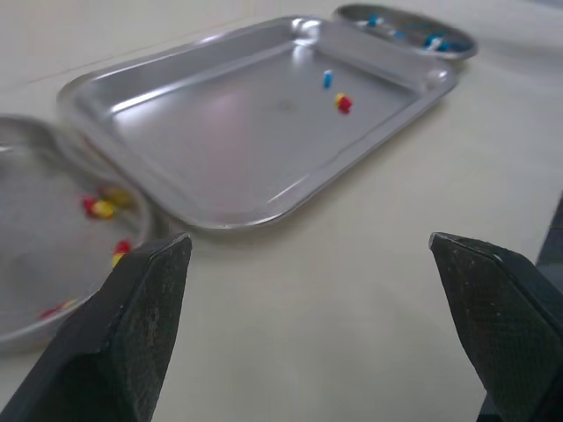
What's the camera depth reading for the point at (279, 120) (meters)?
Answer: 0.284
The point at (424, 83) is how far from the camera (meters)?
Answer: 0.326
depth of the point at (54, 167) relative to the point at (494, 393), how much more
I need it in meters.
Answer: 0.142
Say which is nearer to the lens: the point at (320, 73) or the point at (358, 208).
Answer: point at (358, 208)
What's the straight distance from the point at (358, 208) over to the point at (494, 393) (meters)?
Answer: 0.154
